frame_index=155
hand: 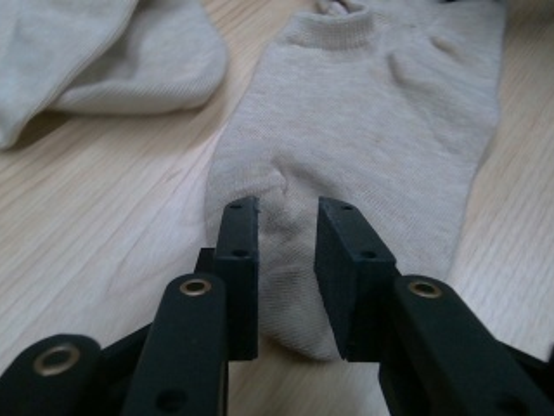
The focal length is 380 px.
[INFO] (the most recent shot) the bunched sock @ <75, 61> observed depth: 11.9 cm.
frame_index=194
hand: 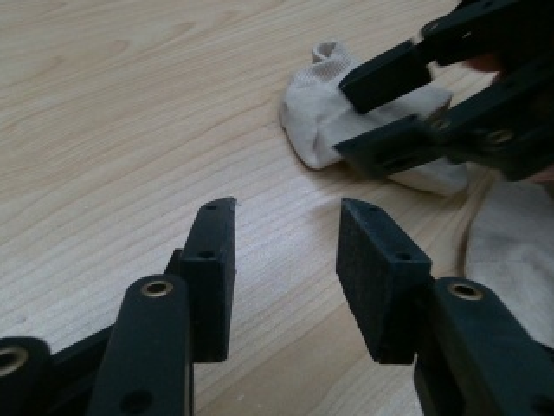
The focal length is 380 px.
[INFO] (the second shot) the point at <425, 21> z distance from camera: 31.1 cm.
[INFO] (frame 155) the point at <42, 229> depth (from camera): 11.4 cm.
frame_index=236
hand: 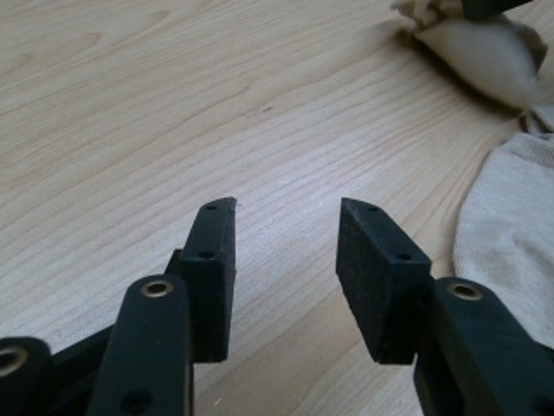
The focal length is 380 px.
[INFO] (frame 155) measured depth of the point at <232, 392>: 10.0 cm.
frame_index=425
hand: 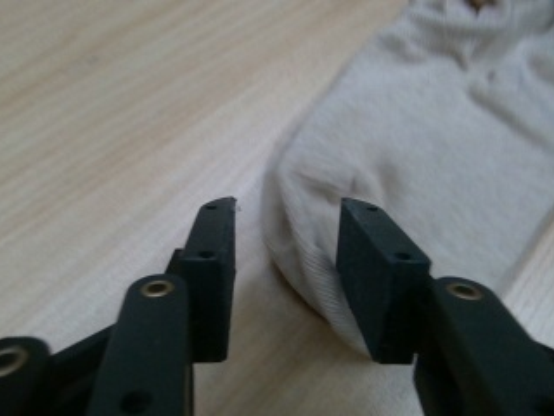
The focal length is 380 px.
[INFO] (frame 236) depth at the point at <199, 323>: 7.7 cm.
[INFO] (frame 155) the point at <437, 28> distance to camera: 15.2 cm.
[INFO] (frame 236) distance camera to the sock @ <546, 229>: 18.4 cm.
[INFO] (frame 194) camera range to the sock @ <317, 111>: 20.3 cm.
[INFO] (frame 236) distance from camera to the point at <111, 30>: 23.4 cm.
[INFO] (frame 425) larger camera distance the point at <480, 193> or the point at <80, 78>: The point at <80, 78>.
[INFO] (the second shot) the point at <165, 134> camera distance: 20.0 cm.
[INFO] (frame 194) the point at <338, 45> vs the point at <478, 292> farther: The point at <338, 45>.
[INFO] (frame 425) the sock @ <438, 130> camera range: 13.2 cm.
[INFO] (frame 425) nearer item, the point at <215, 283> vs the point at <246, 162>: The point at <215, 283>.
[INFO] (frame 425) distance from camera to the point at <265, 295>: 11.9 cm.
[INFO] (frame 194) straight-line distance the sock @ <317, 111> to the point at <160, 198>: 9.4 cm.
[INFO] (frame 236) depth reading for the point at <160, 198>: 16.9 cm.
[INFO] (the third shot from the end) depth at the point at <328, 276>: 16.6 cm.
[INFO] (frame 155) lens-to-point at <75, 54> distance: 12.0 cm.
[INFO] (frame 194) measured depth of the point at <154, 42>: 24.5 cm.
